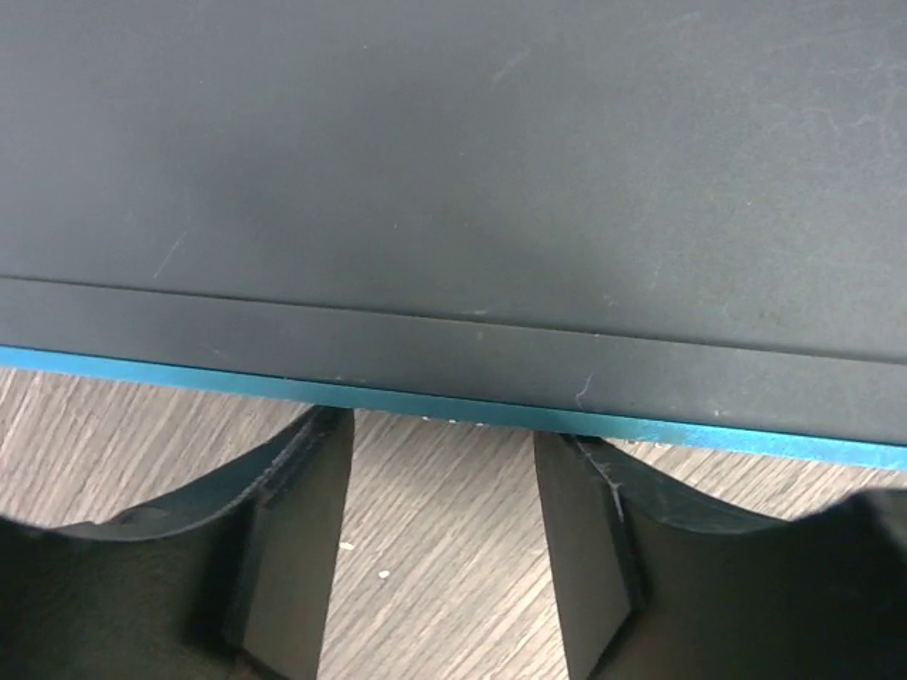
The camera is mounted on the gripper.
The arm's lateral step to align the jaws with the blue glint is 3 inches right.
